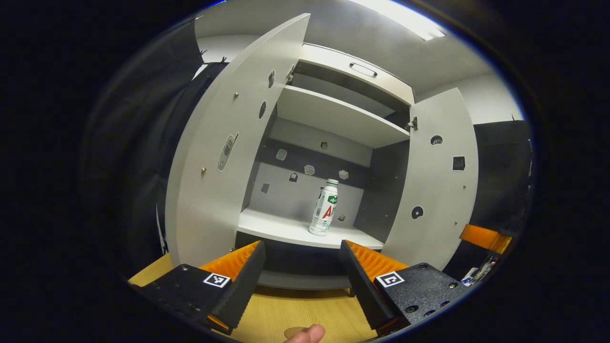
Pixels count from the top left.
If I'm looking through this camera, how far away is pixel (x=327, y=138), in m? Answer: approx. 0.68 m
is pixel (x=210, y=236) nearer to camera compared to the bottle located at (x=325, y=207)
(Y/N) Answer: Y
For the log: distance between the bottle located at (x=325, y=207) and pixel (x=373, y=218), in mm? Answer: approx. 262 mm
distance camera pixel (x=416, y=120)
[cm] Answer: approx. 40 cm
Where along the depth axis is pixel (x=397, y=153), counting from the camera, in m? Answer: approx. 0.51 m
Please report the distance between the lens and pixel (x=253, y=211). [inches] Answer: approx. 22 in
